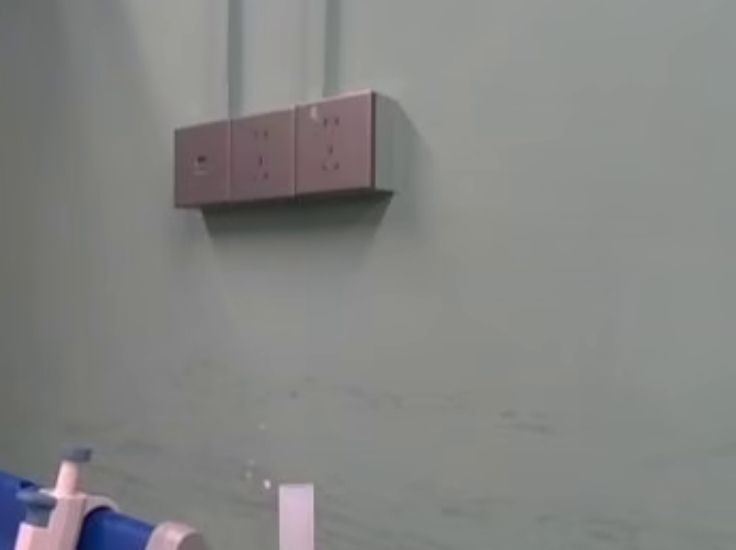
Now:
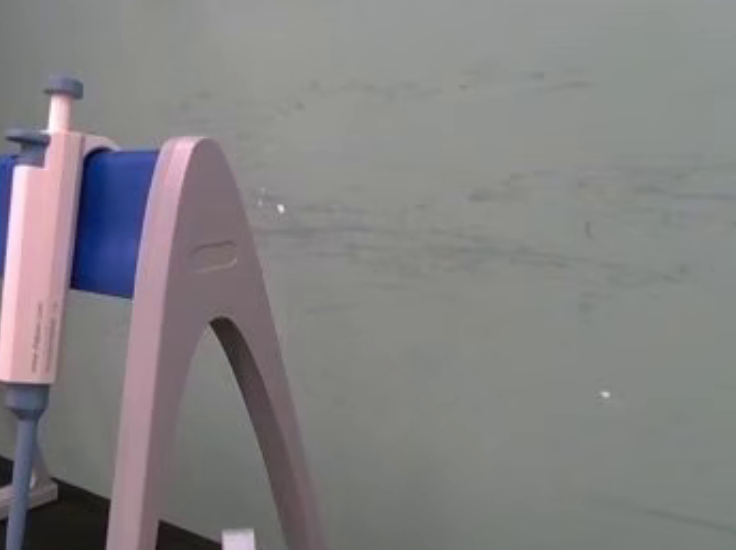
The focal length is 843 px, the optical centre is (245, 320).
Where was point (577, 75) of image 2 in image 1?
[542, 421]
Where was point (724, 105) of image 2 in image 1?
[671, 474]
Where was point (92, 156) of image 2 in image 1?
[92, 515]
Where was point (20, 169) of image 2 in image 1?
[26, 527]
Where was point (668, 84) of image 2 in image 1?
[622, 445]
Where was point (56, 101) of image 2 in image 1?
[66, 465]
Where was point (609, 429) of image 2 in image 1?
out of view
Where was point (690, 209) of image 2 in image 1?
out of view
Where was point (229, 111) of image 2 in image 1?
[228, 385]
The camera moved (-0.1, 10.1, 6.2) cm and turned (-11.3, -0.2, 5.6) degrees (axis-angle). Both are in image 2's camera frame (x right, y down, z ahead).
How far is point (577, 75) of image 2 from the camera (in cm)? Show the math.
Same point in image 1: (542, 421)
Lens distortion: small
With the camera's turn undone = (542, 421) rotated by (11.3, 0.2, -5.6) degrees = (545, 225)
Disparity in y = 225 - 75 = 150 px
Pixels from centre = 225 - 320 = -95 px
Depth = (focal length · move down - pixels from centre · move ahead) / disparity = (843 · 10.1 - (-95) · 6.2) / 150 = (8514.3 - (-589)) / 150 = 9103.3 / 150 = 60.7 cm
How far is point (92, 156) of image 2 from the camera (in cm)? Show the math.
Same point in image 1: (92, 515)
Lens distortion: small
With the camera's turn undone = (92, 515) rotated by (11.3, 0.2, -5.6) degrees = (110, 359)
Disparity in y = 359 - 156 = 203 px
Pixels from centre = 359 - 320 = 39 px
Depth = (focal length · move down - pixels from centre · move ahead) / disparity = (843 · 10.1 - 39 · 6.2) / 203 = (8514.3 - 241.8) / 203 = 8272.5 / 203 = 40.8 cm
